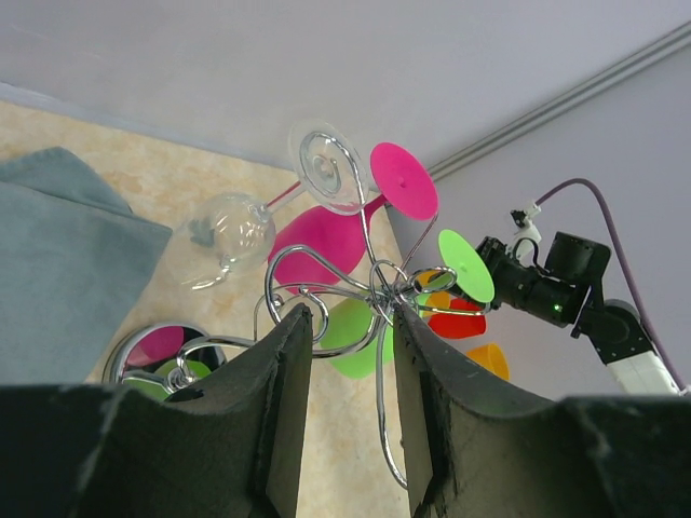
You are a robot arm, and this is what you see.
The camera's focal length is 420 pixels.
Depth estimate for point <610, 114>, please. (in cm) Roughly is fine. 82 cm
What's the z-distance of point <544, 62> from the camera? (in cm) Roughly is fine. 74 cm
How far back from the lens is point <337, 495>? (in cm) Roughly is fine. 61 cm
Does point <7, 141> lie beyond 82 cm of the camera? True or false? false
So how far away from us is point <15, 294> in this picture? (in cm) Roughly is fine. 38 cm
Tell me how far into the scene point <80, 189> sits, measured from the camera. (in cm) Roughly is fine. 44 cm
What is the distance between the camera and point <335, 153>? (in cm) Roughly is fine. 28 cm
